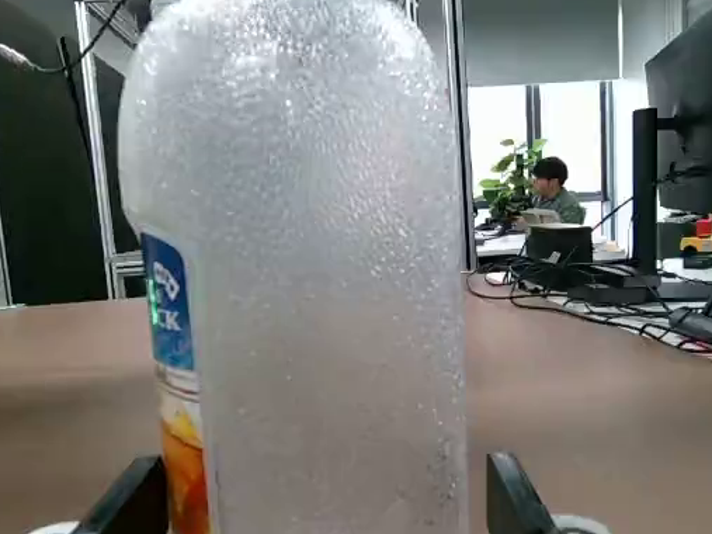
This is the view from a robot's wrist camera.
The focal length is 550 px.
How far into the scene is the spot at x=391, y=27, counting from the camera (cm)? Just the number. 11.9
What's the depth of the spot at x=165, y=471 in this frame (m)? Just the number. 0.137
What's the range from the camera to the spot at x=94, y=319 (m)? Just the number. 1.038
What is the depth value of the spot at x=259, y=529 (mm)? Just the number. 115
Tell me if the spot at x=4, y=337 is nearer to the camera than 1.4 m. Yep.
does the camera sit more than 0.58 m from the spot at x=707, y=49 Yep.
